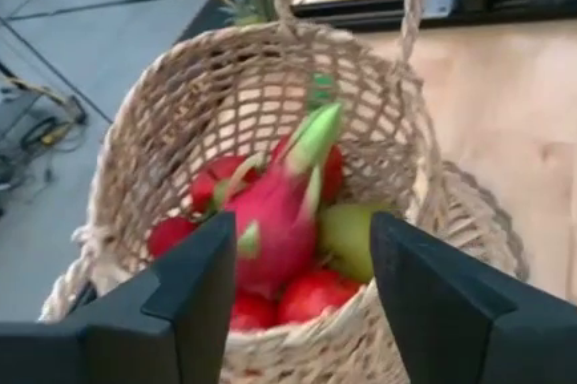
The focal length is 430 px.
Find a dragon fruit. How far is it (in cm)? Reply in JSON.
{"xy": [274, 210], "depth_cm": 33.9}
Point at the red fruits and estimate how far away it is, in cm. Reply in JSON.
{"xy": [315, 294], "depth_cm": 34.5}
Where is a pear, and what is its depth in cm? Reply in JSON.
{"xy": [354, 237], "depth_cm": 37.3}
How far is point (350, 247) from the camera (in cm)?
37.0
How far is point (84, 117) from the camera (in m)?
2.609
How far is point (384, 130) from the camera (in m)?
0.441
